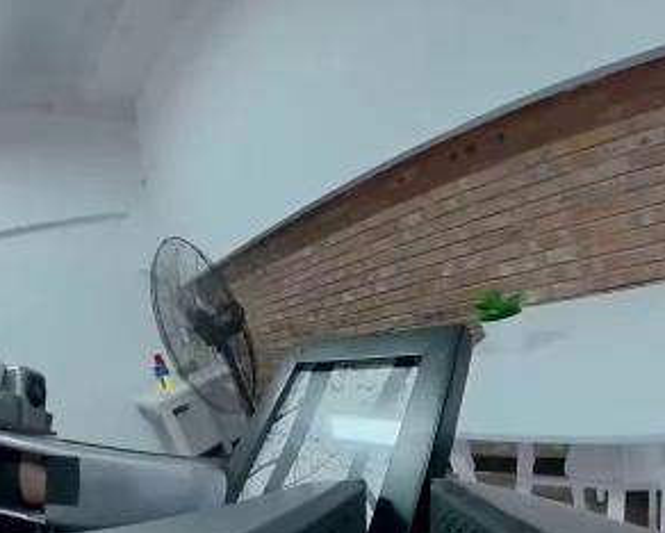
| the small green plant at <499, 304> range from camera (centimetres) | 73.9 |
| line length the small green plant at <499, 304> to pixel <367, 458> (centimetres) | 72.9 |
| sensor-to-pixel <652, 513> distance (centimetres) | 61.8 |
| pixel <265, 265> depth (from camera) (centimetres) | 221.3 |
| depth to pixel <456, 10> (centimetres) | 103.1 |
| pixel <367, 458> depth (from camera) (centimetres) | 11.6 |
